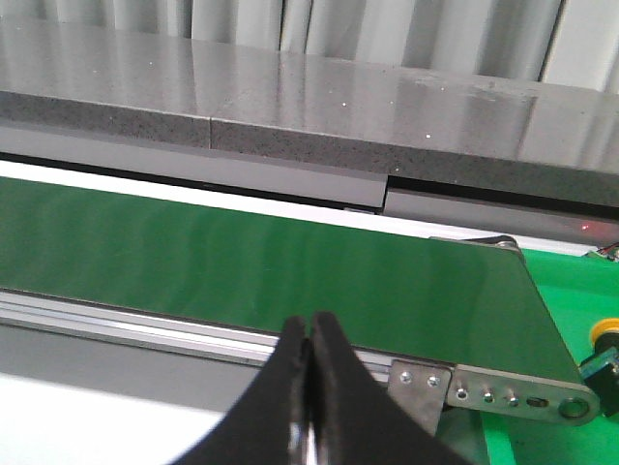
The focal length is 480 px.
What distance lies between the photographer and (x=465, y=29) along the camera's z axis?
1.076 metres

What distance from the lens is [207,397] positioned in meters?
0.328

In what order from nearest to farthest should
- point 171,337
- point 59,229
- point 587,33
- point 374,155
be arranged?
point 171,337 < point 59,229 < point 374,155 < point 587,33

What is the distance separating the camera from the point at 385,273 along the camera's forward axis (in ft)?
1.156

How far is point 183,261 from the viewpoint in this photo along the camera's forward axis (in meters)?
0.343

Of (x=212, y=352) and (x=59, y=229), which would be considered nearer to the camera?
(x=212, y=352)

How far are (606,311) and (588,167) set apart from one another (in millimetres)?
176

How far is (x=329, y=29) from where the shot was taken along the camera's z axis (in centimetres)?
111.0

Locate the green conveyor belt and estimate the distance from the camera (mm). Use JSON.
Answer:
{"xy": [242, 262], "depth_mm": 349}

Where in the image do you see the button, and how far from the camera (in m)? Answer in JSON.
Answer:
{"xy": [606, 351], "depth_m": 0.350}

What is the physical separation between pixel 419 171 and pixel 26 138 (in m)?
0.497

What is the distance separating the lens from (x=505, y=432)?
28.9 centimetres

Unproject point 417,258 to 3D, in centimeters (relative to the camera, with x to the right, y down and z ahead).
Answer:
(8.8, 2.9, 37.6)

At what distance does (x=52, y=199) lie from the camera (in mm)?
406

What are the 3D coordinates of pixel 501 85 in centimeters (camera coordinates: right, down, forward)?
(39.8, -27.6, 98.0)

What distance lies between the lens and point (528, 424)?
32.9 centimetres

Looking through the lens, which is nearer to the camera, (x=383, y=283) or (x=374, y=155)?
(x=383, y=283)

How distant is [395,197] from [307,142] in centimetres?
13.2

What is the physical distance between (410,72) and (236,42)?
0.428 m
